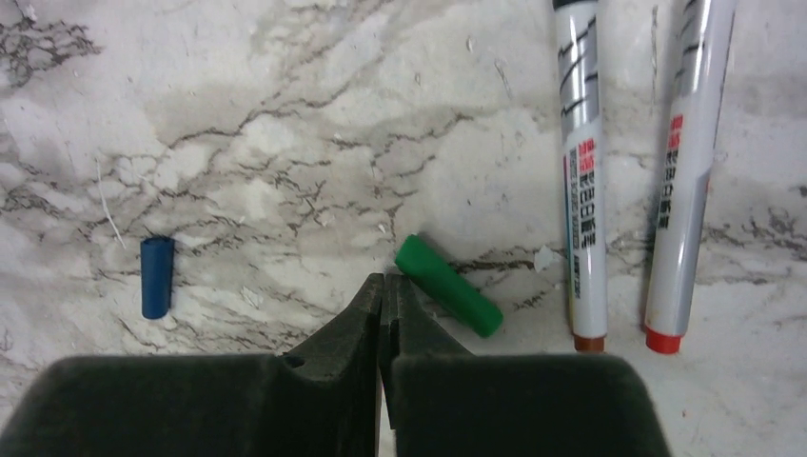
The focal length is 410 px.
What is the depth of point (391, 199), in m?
0.143
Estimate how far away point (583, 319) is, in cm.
12.4
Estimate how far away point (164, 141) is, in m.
0.168
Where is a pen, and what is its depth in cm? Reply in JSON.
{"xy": [707, 23], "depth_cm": 9.3}
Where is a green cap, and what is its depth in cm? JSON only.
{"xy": [419, 261], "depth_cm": 13.8}
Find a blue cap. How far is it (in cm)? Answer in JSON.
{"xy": [155, 247], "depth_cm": 17.6}
